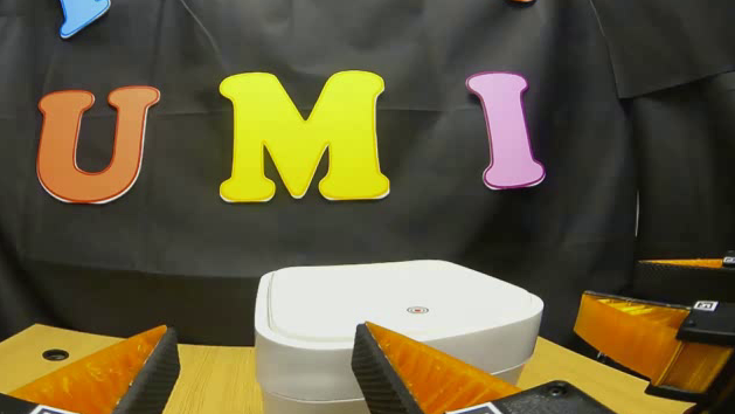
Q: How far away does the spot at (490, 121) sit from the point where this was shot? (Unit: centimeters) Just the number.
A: 78.2
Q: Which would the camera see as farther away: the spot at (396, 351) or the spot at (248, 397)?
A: spot at (248, 397)
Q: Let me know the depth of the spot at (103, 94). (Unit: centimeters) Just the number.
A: 62.6
